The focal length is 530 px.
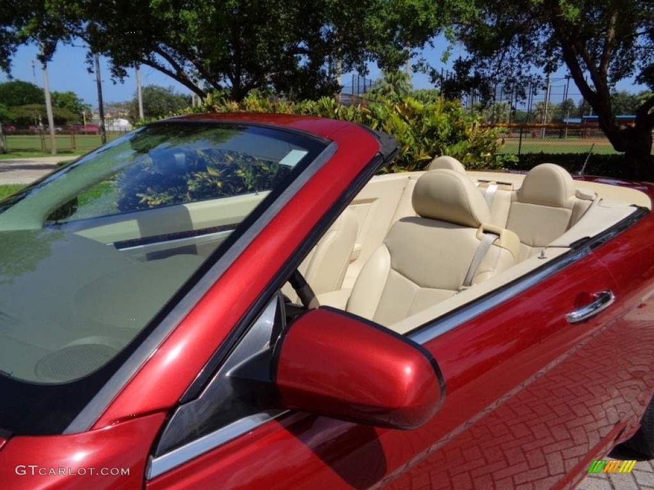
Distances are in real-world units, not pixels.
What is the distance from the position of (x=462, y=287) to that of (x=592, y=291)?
24.0 inches

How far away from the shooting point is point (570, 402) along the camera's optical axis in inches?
70.3

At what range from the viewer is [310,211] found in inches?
47.5

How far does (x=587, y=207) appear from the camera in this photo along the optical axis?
264cm

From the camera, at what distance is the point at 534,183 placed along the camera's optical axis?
289 centimetres

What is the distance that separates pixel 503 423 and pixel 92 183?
156 cm

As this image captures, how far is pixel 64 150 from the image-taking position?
33.2 m

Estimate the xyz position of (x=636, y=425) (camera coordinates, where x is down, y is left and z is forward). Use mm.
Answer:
(774, -1327, 2277)

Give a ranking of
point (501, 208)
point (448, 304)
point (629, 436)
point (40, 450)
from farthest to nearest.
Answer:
point (501, 208) > point (629, 436) > point (448, 304) > point (40, 450)

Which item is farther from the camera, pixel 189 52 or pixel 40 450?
pixel 189 52

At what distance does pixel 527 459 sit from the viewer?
5.38ft

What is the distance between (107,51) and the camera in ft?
43.8

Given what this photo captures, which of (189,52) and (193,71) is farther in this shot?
(193,71)

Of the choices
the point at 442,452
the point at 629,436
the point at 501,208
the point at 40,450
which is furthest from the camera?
the point at 501,208

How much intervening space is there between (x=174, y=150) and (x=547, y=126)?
43.5 feet

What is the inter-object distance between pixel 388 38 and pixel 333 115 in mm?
6842

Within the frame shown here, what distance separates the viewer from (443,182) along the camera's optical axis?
7.71ft

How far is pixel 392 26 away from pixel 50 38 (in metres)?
9.80

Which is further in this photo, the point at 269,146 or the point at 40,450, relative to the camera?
the point at 269,146

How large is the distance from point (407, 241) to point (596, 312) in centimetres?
99

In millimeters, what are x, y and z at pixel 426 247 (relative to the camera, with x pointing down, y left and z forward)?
(14, -473, 2529)

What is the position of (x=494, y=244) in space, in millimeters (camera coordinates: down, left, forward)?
(-4, -729, 2318)

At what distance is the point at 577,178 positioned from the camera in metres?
3.25
